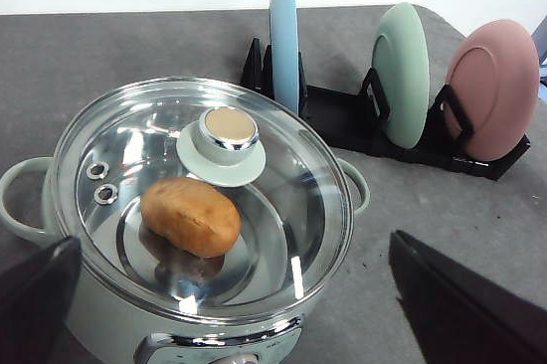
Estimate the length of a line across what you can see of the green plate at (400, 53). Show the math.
Physical size ≈ 19.3 cm
Opposite edges: (392, 7), (412, 147)
Apparent size = √((412 - 392)² + (147 - 7)²) = 141 px
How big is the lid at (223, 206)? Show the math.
Physical size ≈ 23.6 cm
Opposite edges: (54, 162), (349, 239)
Apparent size = √((349 - 54)² + (239 - 162)²) = 305 px
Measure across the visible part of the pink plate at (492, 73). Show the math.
Physical size ≈ 16.7 cm
Opposite edges: (480, 28), (513, 146)
Apparent size = √((513 - 480)² + (146 - 28)²) = 123 px
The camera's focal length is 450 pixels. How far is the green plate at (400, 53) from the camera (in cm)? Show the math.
Distance = focal length · physical size / apparent size = 450 · 19.3 / 141 = 61.6 cm
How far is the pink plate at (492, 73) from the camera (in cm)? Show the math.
Distance = focal length · physical size / apparent size = 450 · 16.7 / 123 = 61.1 cm
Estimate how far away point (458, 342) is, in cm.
9.3
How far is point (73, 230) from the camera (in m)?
0.312
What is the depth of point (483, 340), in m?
0.085
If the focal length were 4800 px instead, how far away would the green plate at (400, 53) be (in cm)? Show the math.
Distance = focal length · physical size / apparent size = 4800 · 19.3 / 141 = 657.0 cm
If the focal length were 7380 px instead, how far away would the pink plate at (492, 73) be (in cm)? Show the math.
Distance = focal length · physical size / apparent size = 7380 · 16.7 / 123 = 1002.0 cm
